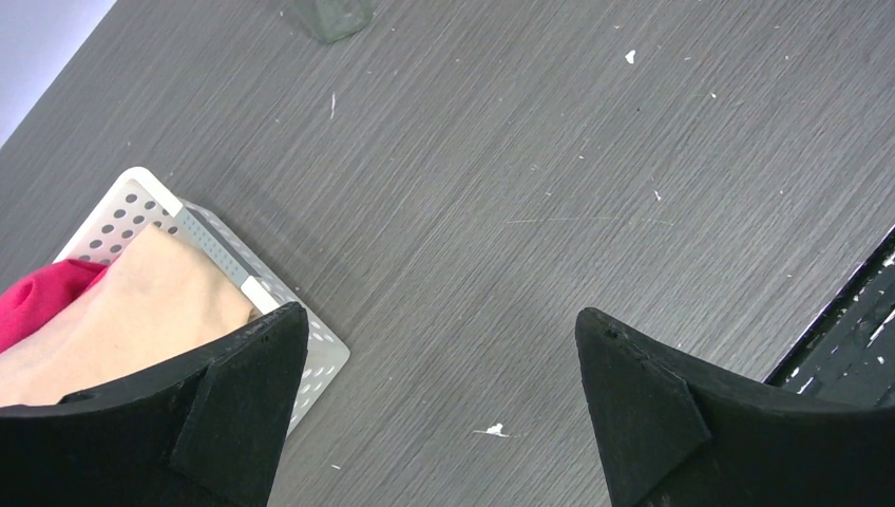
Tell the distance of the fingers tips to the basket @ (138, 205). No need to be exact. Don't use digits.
twelve inches

